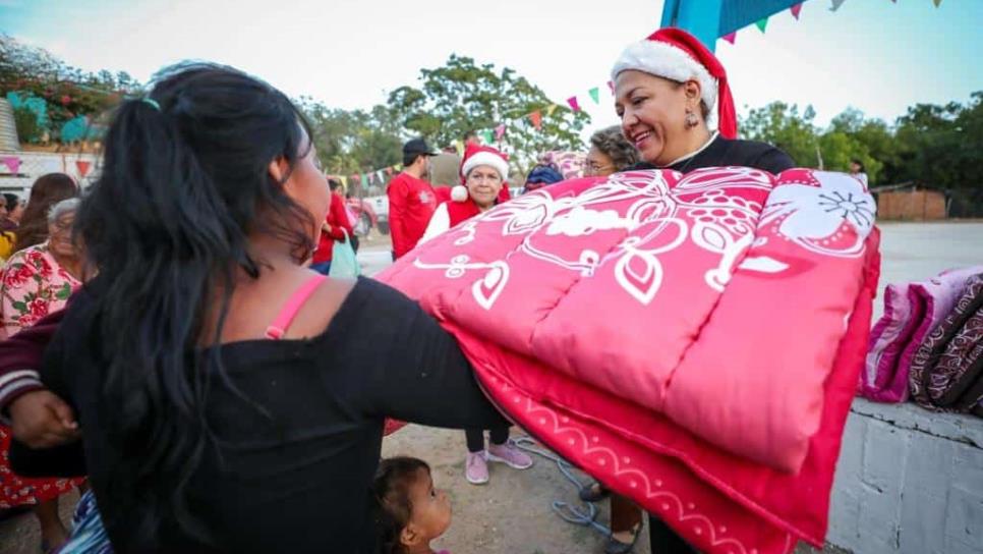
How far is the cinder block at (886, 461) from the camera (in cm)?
192.1
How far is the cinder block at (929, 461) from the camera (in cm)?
179.9
